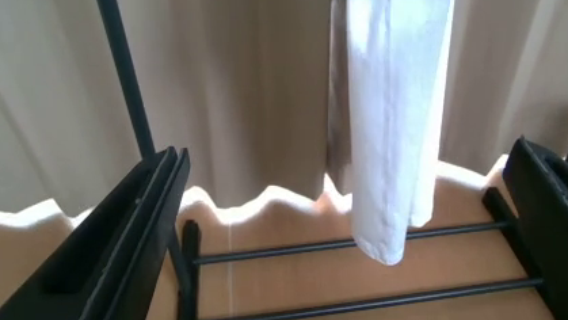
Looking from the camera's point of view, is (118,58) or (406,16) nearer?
(406,16)

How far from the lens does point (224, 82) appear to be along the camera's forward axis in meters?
0.896

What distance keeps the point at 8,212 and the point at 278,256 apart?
0.699 meters

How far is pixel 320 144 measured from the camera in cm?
103.6

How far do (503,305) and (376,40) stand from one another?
70.6 cm

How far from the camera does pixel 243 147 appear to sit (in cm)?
102.7

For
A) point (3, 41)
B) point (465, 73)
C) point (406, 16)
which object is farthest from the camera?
point (465, 73)

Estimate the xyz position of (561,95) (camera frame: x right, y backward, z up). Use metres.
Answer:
(0.682, -1.043, 0.159)

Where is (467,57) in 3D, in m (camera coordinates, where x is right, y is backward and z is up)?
(0.408, -0.968, 0.229)

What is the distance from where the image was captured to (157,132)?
3.305ft

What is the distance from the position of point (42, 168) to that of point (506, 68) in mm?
1053

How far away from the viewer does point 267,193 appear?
1.155 meters

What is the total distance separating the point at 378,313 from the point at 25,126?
82.0 cm

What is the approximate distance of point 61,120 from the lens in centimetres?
96.3

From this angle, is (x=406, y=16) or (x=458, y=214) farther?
(x=458, y=214)

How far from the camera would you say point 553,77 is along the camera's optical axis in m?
1.027

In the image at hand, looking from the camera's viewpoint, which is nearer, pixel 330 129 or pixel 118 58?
pixel 118 58

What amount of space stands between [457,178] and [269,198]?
0.513 metres

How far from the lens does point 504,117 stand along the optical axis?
1019 millimetres

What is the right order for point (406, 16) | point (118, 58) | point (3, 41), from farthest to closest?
1. point (3, 41)
2. point (118, 58)
3. point (406, 16)

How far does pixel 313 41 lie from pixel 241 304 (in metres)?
0.552

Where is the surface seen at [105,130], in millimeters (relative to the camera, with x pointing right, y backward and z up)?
(-390, -997, 63)

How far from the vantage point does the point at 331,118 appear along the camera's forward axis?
100.8 centimetres
